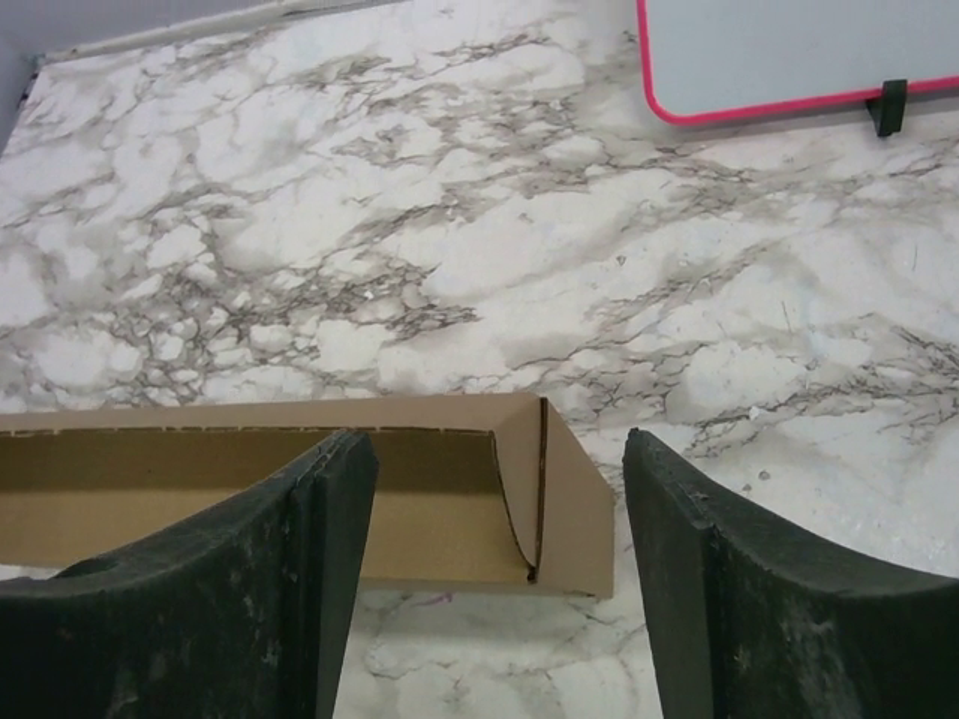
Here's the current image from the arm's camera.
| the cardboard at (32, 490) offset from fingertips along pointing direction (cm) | 4.7 |
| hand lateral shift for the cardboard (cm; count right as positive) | -19.3 |
